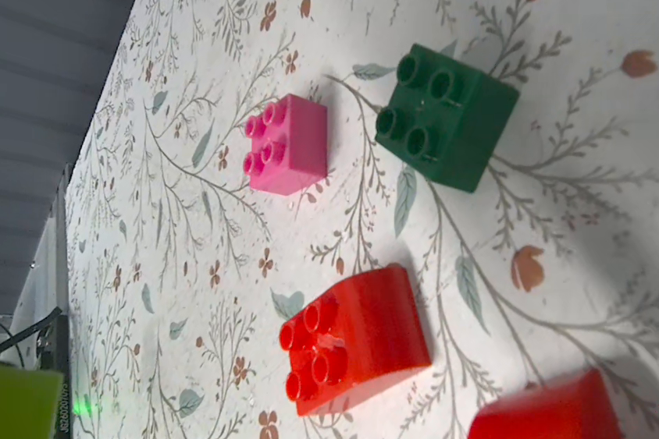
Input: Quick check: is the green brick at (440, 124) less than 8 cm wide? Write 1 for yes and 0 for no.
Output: 1
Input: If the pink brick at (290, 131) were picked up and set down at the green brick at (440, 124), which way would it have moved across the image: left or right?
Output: right
